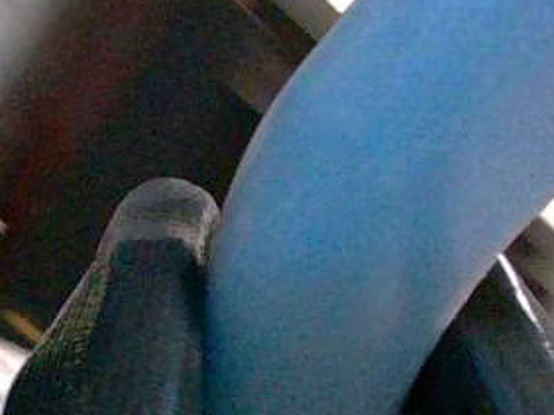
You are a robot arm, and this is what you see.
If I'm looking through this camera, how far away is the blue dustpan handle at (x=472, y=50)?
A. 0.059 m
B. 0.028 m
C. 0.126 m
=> A. 0.059 m
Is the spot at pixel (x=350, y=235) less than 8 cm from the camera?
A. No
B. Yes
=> B. Yes
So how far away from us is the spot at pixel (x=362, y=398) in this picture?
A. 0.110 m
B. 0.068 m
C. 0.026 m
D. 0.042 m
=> B. 0.068 m
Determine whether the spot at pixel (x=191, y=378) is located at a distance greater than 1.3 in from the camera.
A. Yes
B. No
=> A. Yes
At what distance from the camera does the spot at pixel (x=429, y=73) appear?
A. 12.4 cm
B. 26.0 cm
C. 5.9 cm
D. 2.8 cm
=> C. 5.9 cm
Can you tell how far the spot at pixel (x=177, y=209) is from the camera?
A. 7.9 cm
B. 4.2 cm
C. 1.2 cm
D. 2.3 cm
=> A. 7.9 cm
